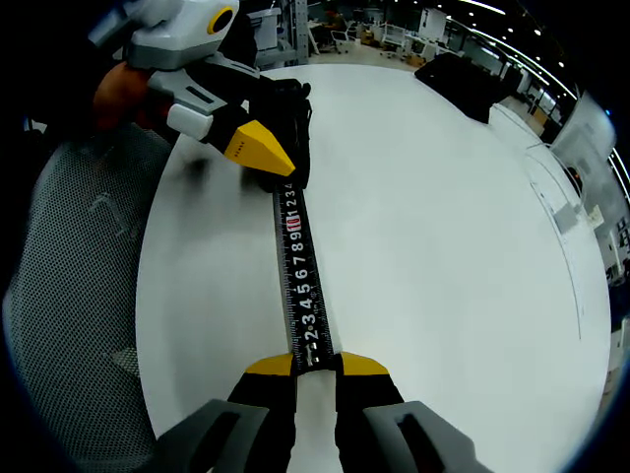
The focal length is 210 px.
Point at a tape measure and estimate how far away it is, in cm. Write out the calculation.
Position in the image: (305, 309)
Edges: (281, 281), (318, 274)
Size in the image = √((318 - 281)² + (281 - 274)²) = 38 px
Real size ≈ 2.3 cm
Depth = focal length · real size / size in the image = 210 · 2.3 / 38 = 12.7 cm
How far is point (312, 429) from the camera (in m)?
0.101
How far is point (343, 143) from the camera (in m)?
0.214
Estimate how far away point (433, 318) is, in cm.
13.1
